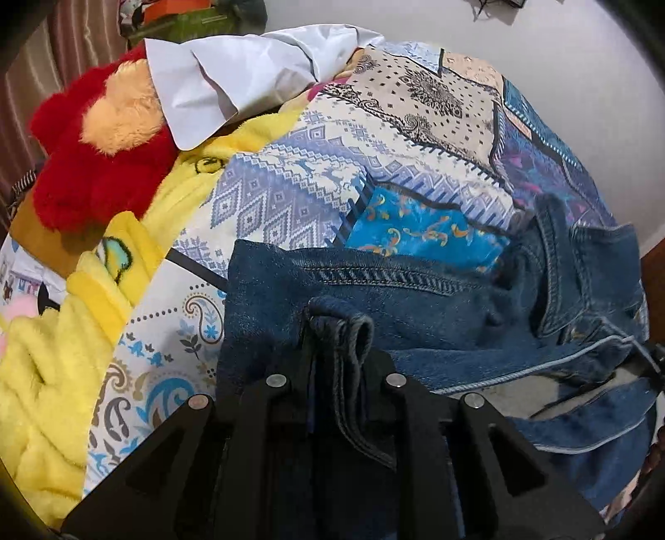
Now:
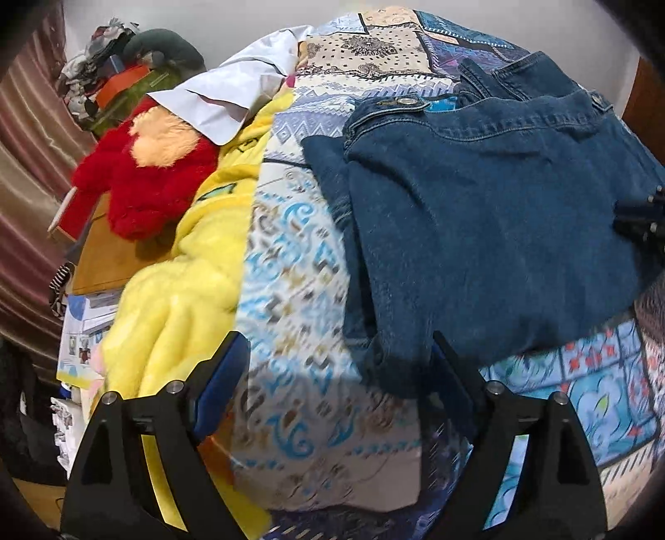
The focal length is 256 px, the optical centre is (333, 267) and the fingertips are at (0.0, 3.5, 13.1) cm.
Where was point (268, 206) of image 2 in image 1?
[130, 375]
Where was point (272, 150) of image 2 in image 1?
[192, 234]
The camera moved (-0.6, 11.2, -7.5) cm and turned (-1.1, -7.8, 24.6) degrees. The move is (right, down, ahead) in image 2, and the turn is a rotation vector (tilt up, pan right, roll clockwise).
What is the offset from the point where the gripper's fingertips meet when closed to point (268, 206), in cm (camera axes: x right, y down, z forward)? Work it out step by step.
Match in image 1: (130, 375)
Lens distortion: too large to triangulate
Estimated depth ≈ 16.0 cm
Right of the camera ≈ -4.2 cm
Down from the camera ≈ -4.0 cm
Offset = (right, down, depth) - fingertips = (-4.2, -4.0, 16.0) - (0.0, 3.5, 13.1) = (-4.2, -7.5, 2.9) cm
Is that point where the fingertips would close? no
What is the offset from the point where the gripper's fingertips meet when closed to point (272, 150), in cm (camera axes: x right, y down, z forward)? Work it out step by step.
Match in image 1: (192, 234)
Lens distortion: too large to triangulate
Estimated depth ≈ 20.5 cm
Right of the camera ≈ -5.4 cm
Down from the camera ≈ -10.4 cm
Offset = (right, down, depth) - fingertips = (-5.4, -10.4, 20.5) - (0.0, 3.5, 13.1) = (-5.4, -13.9, 7.4) cm
Is that point where the fingertips would close? no
